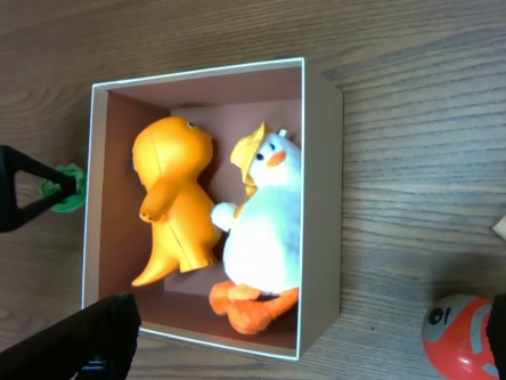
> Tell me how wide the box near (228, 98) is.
20.8 centimeters
